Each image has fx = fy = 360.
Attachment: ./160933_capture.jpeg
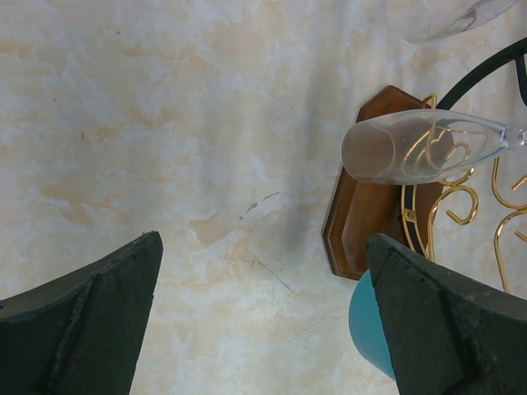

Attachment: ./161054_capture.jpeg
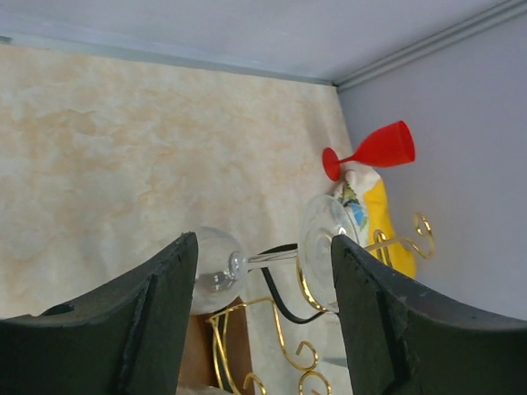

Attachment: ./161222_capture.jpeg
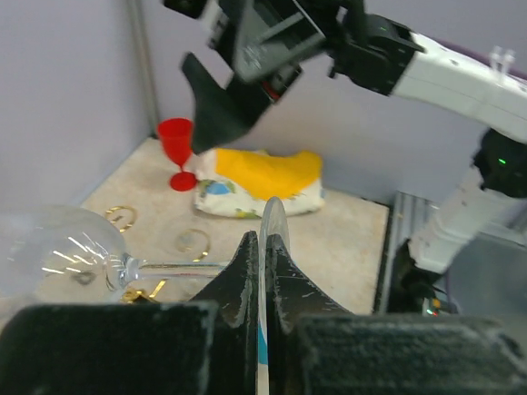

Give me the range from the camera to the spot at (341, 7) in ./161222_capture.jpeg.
approx. 14 inches
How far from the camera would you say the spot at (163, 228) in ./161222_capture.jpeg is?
approx. 32 inches
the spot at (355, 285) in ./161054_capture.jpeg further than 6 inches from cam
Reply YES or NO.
NO
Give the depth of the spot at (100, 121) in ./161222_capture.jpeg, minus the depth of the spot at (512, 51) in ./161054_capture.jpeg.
7 inches
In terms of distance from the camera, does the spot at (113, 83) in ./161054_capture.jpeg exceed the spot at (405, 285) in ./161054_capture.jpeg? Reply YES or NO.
YES
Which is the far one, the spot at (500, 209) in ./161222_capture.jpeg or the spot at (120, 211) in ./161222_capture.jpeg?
the spot at (120, 211) in ./161222_capture.jpeg
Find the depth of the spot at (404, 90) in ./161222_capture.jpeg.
approx. 15 inches
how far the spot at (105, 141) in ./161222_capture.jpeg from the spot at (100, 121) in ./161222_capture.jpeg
approx. 2 inches
